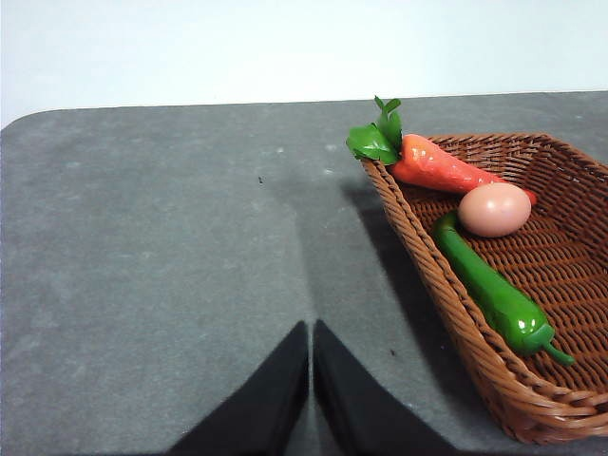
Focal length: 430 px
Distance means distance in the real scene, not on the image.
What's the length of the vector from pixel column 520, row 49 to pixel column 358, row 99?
11.6 inches
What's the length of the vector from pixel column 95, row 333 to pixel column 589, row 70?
35.7 inches
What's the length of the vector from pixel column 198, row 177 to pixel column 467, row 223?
11.6 inches
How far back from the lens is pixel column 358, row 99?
29.6 inches
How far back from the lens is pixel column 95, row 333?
11.3 inches
